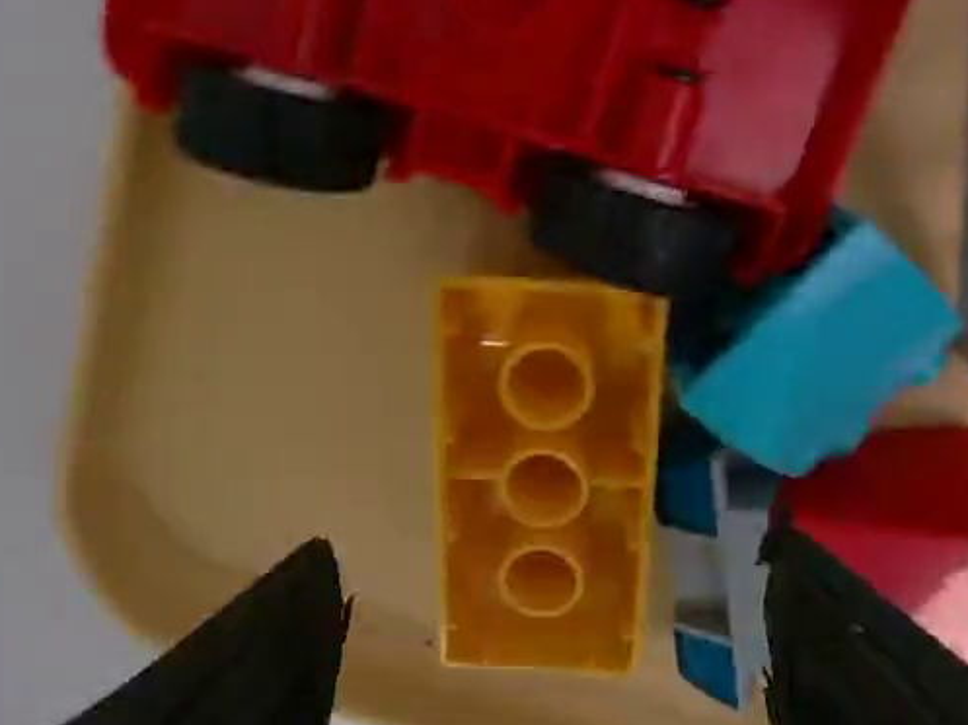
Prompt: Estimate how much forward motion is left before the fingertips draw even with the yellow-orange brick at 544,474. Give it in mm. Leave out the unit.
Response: 23

